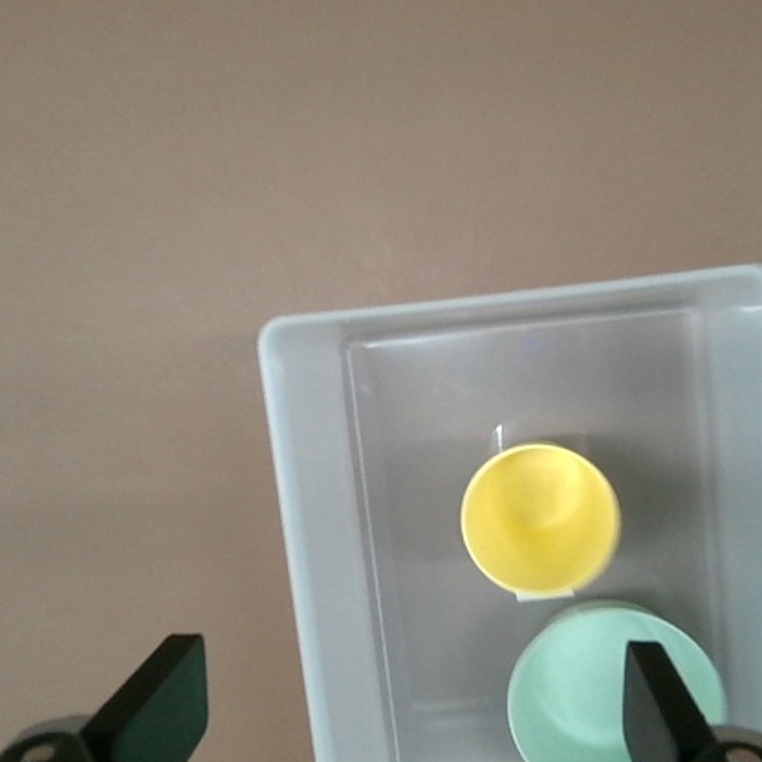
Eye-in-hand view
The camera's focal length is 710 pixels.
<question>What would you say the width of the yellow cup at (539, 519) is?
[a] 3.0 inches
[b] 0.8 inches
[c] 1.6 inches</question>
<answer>a</answer>
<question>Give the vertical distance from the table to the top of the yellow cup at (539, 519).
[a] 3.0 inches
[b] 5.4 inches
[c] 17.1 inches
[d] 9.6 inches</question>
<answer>a</answer>
